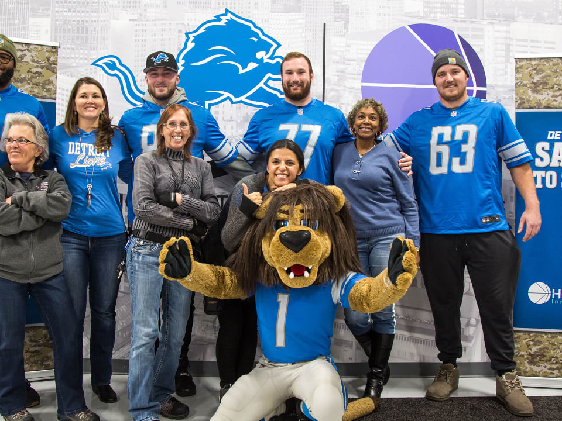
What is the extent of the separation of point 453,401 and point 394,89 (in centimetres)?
201

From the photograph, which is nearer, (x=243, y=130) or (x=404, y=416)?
(x=404, y=416)

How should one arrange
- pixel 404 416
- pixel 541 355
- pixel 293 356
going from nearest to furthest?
pixel 293 356
pixel 404 416
pixel 541 355

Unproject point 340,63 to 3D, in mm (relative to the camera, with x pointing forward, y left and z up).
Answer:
(2937, -405, 1004)

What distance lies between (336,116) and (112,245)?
1.49 m

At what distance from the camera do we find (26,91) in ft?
9.19

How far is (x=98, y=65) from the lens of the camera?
2.88 metres

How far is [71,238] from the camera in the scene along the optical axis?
219 centimetres

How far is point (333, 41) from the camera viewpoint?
2.95 m

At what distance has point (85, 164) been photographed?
2216 mm

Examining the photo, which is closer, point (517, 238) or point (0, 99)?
point (0, 99)

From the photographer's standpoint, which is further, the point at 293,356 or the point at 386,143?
the point at 386,143

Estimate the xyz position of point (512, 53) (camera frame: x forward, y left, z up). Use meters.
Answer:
(2.95, -1.58, 1.07)

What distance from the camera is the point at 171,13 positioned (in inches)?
115

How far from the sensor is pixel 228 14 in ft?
9.67

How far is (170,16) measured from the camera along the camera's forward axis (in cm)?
293

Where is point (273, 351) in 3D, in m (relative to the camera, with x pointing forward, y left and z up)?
(1.85, 0.03, -0.61)

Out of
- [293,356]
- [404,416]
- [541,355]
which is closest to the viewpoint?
[293,356]

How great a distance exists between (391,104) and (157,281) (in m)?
1.94

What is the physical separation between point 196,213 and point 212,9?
1.65 meters

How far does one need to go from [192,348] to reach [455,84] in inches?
93.0

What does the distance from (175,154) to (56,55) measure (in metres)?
1.40

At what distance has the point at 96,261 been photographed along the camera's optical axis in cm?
225
